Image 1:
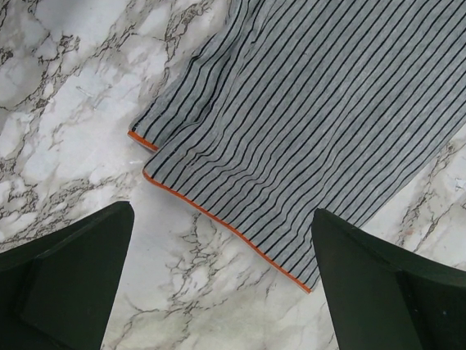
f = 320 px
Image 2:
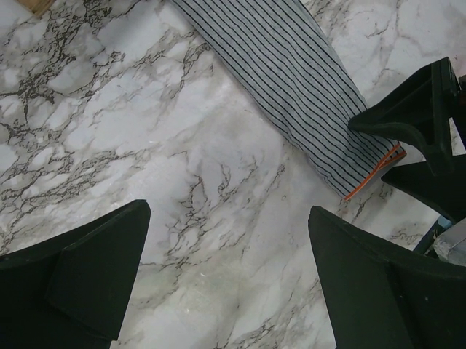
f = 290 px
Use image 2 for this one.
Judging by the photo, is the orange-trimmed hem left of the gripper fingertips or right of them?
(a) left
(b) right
(b)
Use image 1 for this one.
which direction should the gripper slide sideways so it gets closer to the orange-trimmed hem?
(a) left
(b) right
(a)
